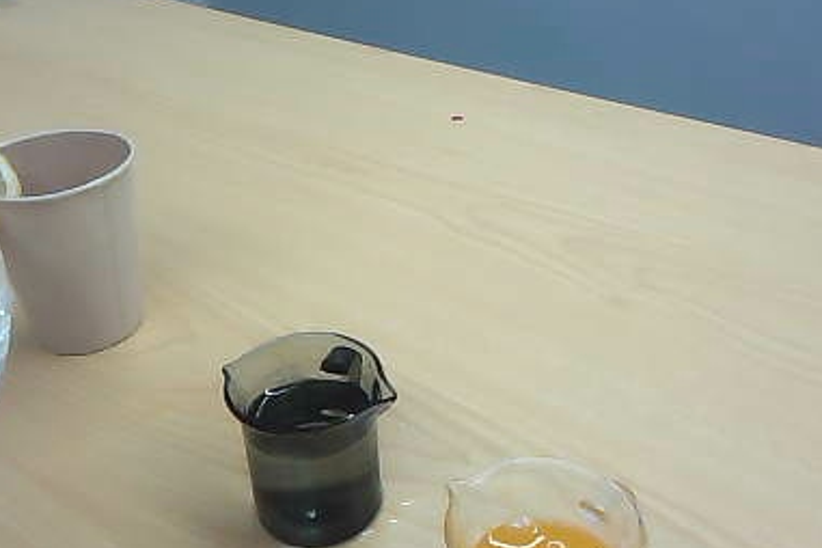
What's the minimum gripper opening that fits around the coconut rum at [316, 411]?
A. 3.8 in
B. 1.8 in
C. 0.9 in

B

